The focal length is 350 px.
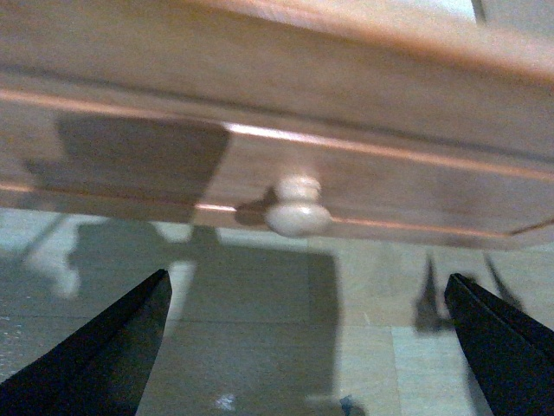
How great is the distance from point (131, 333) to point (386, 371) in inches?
13.97

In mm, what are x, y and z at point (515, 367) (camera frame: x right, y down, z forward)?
(53, 34, 76)

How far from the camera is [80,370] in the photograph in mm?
63

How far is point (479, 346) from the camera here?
3.43 inches

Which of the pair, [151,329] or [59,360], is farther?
[151,329]

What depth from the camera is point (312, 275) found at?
385mm

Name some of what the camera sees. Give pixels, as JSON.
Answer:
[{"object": "knob", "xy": [298, 209]}]

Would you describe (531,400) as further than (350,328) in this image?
No

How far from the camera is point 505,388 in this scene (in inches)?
3.11

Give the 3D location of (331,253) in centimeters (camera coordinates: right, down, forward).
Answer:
(6.3, 4.7, 40.0)

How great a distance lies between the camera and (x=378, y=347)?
37.4 centimetres

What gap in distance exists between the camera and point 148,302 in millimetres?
85

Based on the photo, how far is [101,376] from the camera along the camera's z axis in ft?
0.226

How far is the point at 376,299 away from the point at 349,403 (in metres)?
0.113

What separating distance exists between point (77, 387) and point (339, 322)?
13.36 inches

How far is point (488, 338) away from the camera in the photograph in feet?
0.274

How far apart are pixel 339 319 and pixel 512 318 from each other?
31.0 centimetres
